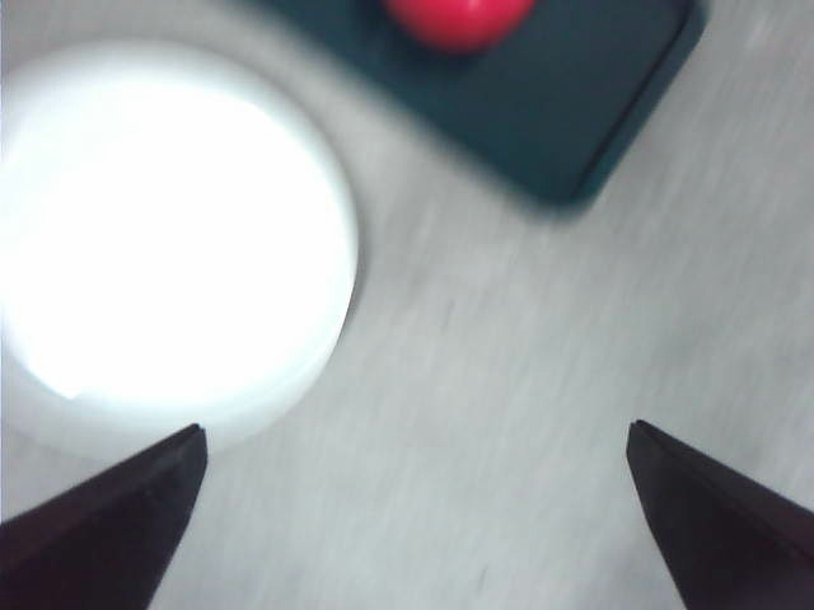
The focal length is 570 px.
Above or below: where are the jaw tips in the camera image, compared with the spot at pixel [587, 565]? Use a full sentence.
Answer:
The jaw tips appear above the spot at pixel [587, 565] in the camera image.
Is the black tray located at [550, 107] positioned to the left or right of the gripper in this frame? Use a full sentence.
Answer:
To bring the tool in line with the black tray, nudge it right.
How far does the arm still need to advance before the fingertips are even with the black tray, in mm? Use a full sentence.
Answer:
The forward offset of the black tray from the gripper's fingertips along the gripper's axis is 227 millimetres.
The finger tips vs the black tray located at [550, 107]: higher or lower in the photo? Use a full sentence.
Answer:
In the photo, the finger tips appear lower than the black tray located at [550, 107].
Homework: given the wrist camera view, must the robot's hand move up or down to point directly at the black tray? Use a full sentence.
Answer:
Per the wrist feed, pointing the jaws at the black tray needs a move up.
